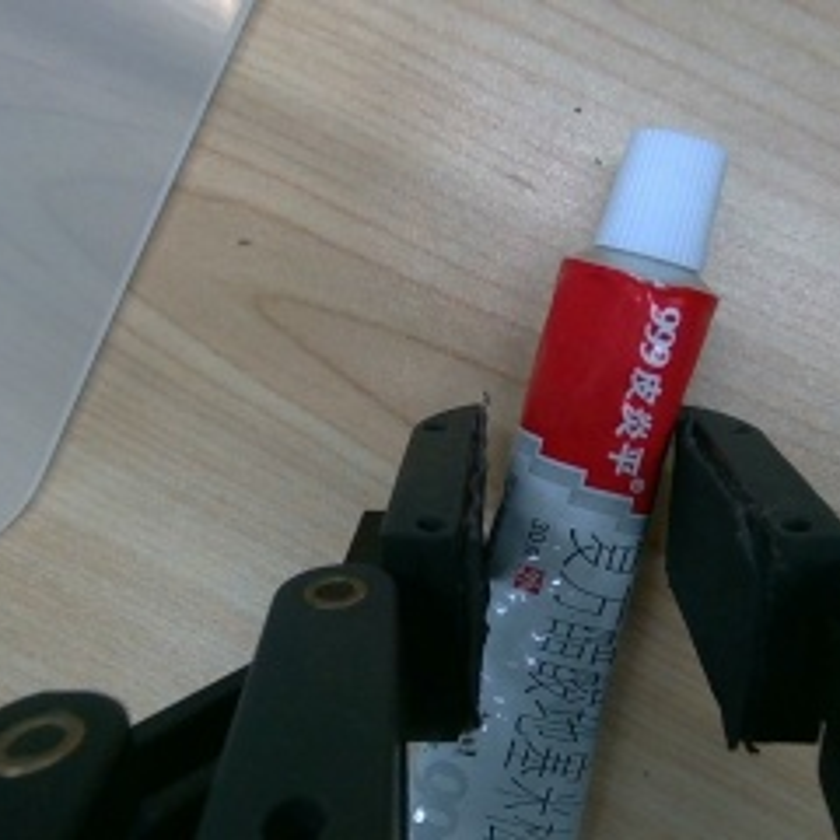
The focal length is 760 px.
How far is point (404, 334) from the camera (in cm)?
11.8
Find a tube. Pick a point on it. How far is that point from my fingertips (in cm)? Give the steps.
Where the fingertips would meet: at (576, 463), depth ≈ 11.2 cm
Tube: at (498, 782), depth ≈ 10.7 cm
Ahead = object depth - fingertip depth = 10.7 - 11.2 = -0.5 cm
Right of the fingertips ≈ -1.1 cm
Down from the fingertips ≈ 4.4 cm
Straight-line distance = sqrt(ahead^2 + right^2 + down^2) = sqrt((-0.5)^2 + (-1.1)^2 + 4.4^2) = 4.6 cm
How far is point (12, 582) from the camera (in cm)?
12.6
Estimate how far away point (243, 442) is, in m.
0.121
